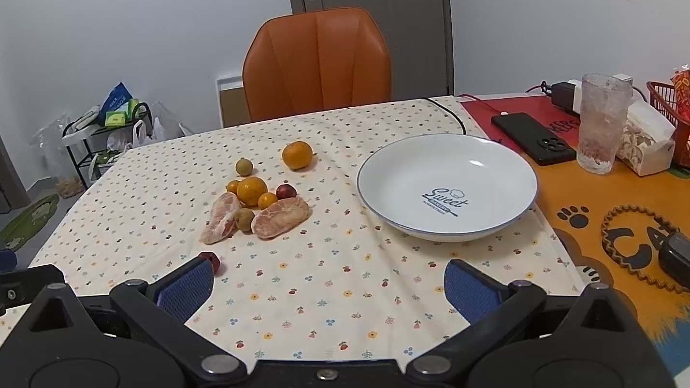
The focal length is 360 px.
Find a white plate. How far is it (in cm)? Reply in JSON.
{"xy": [438, 188], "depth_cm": 43.4}
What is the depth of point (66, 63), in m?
1.904
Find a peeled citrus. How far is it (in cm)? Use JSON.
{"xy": [296, 155], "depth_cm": 52.2}
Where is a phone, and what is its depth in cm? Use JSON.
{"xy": [535, 140], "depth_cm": 49.6}
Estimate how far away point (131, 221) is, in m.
0.479
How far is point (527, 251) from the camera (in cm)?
31.9
